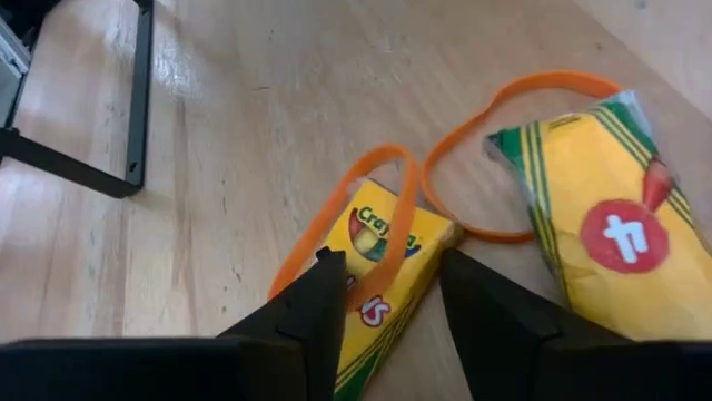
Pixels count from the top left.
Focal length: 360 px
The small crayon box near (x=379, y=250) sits 0.6 cm from the gripper's fingertips.
